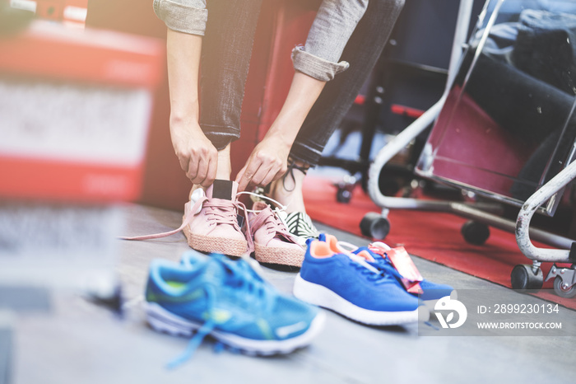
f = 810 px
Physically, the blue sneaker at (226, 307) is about 254mm in length.
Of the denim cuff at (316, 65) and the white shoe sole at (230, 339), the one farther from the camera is the denim cuff.
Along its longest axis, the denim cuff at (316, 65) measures 110mm.
